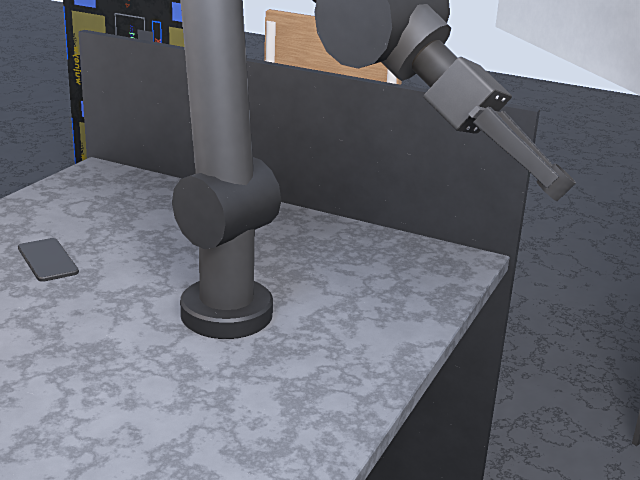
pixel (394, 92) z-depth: 1.65 m
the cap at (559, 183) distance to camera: 0.99 m
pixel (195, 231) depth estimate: 1.33 m
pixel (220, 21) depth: 1.22 m
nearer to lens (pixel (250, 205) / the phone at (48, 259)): pixel (250, 205)
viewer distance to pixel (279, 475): 1.11 m
